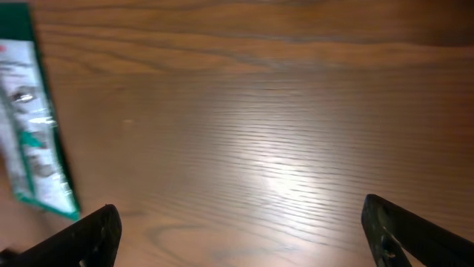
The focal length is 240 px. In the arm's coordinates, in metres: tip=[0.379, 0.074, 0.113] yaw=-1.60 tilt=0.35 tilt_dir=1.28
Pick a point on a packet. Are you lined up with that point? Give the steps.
Packet: pixel (30, 144)
Going straight down, the gripper lands at: (284, 128)
Gap right in the image ≈ -0.330 m
Gap up in the image ≈ -0.058 m
Image right, in the arm's axes = (cos(yaw), sin(yaw)) = (cos(-1.60), sin(-1.60)) = (-0.029, -1.000)
Image up, in the arm's axes = (-sin(yaw), cos(yaw)) = (1.000, -0.029)
Move = gap right × image right + gap up × image up = -0.330 × (-0.029, -1.000) + (-0.058) × (1.000, -0.029) = (-0.048, 0.332) m
New position = tip + move = (0.379, 0.074) + (-0.048, 0.332) = (0.331, 0.406) m
Length of the move = √((-0.048)² + 0.332²) = 0.335 m
Lined up (within 0.02 m)? 0.335 ≥ 0.02, so no
